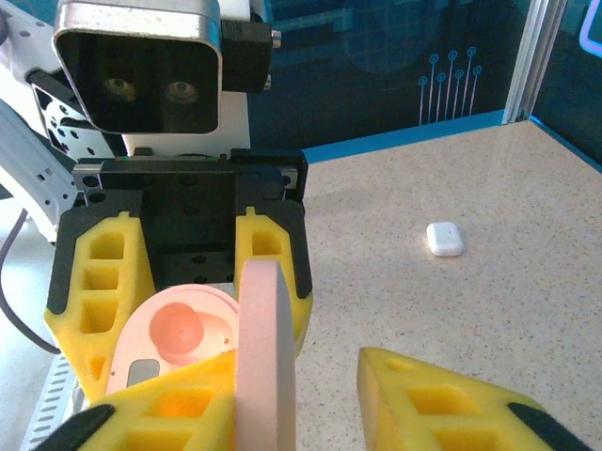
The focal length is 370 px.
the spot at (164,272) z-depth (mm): 167
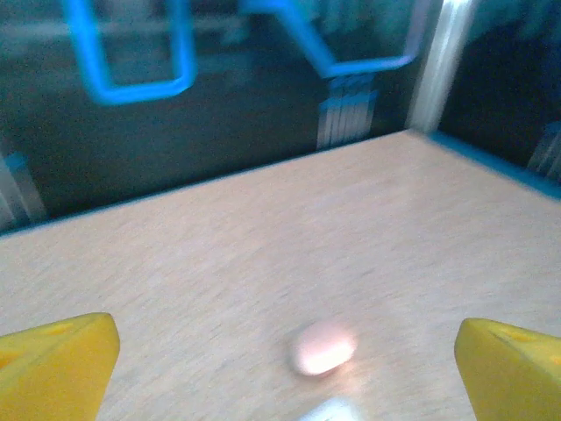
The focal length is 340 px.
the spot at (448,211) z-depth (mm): 526
